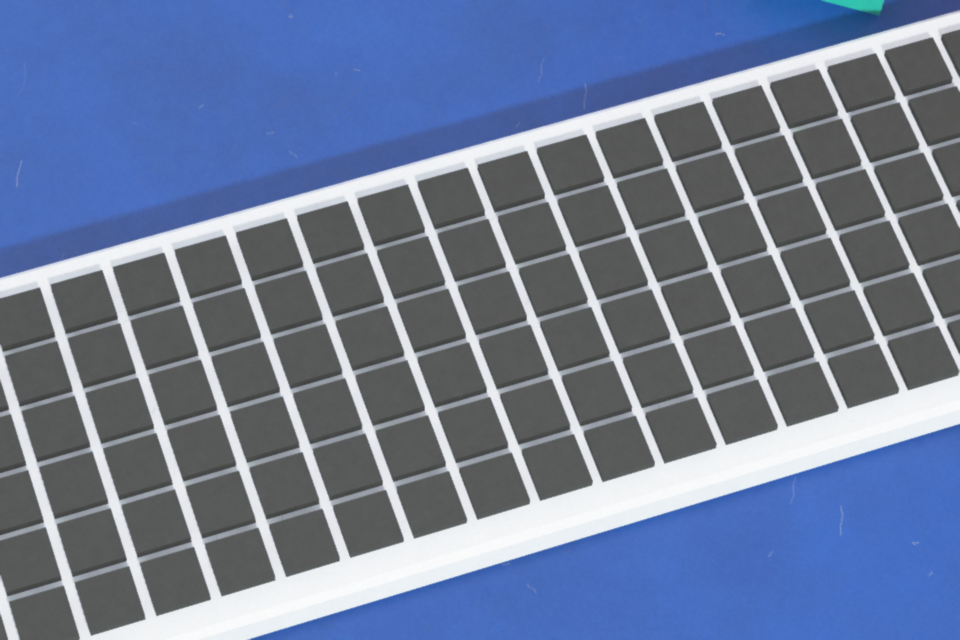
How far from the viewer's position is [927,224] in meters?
0.993

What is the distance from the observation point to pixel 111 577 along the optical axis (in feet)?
3.055

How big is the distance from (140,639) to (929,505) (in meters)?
0.232

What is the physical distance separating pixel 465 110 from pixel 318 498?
15.0cm

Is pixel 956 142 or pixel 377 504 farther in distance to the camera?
pixel 956 142

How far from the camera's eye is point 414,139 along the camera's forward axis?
102.4 cm

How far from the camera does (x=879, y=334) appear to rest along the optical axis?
0.978m

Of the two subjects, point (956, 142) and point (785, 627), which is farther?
point (956, 142)

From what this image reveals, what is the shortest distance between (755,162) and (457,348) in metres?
0.111

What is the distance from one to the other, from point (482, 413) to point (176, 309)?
96 mm

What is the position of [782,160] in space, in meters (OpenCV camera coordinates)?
(0.091, -0.048, 1.003)

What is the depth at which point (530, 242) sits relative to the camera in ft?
3.238

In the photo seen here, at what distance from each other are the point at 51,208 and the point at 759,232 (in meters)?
0.215

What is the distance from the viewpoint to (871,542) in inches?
37.80

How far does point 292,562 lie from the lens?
3.066ft

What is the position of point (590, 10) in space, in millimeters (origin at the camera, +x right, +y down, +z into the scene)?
(35, -98, 1049)

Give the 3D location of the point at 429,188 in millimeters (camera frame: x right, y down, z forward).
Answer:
(-15, -39, 995)

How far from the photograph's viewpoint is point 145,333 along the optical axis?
96.9cm

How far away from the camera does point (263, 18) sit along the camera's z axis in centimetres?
104.4

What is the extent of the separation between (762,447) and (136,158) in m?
0.215
